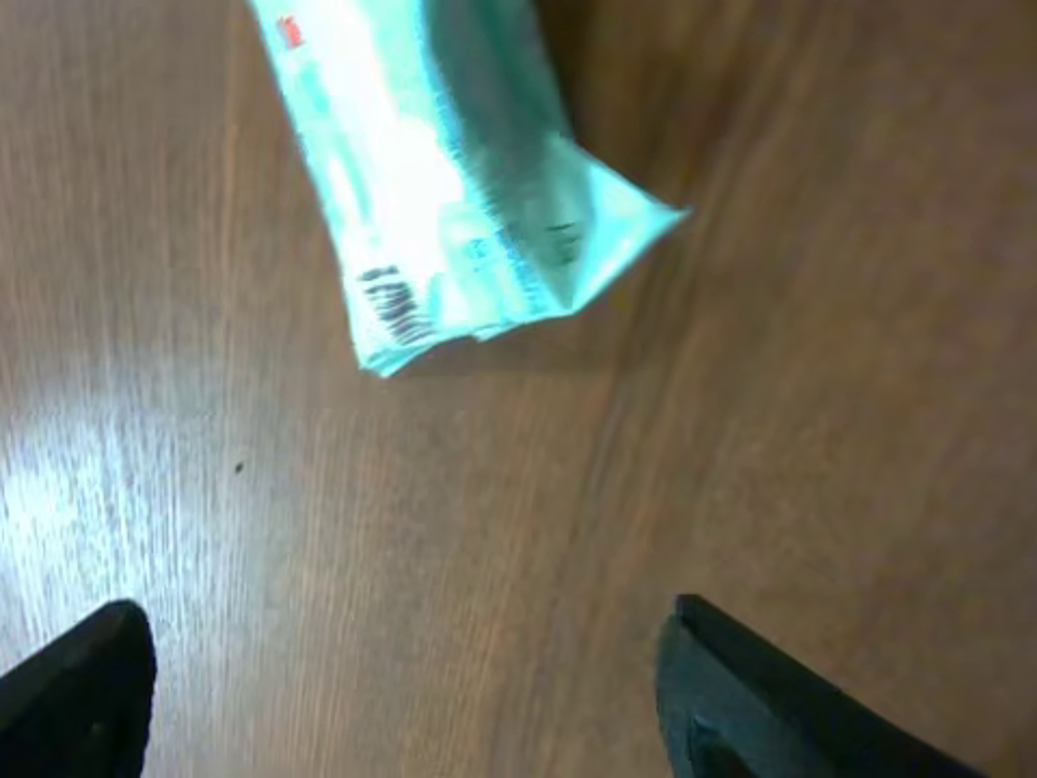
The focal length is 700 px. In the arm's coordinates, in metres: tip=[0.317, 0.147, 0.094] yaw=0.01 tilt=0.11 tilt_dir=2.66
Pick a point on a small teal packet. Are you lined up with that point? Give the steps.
Small teal packet: pixel (443, 184)
Where the gripper would land: (458, 364)
Error right in the image ≈ -0.001 m
Error up in the image ≈ 0.052 m
Image right, in the arm's axes = (cos(yaw), sin(yaw)) = (cos(0.01), sin(0.01)) = (1.000, 0.010)
Image up, in the arm's axes = (-sin(yaw), cos(yaw)) = (-0.010, 1.000)
Move = error right * image right + error up * image up = -0.001 * (1.000, 0.010) + 0.052 * (-0.010, 1.000) = (-0.002, 0.052) m
Target = tip + move = (0.317, 0.147) + (-0.002, 0.052) = (0.315, 0.199) m
Length of the move = sqrt((-0.002)^2 + 0.052^2) = 0.052 m
Lined up (within 0.02 m)? 0.052 >= 0.02, so no
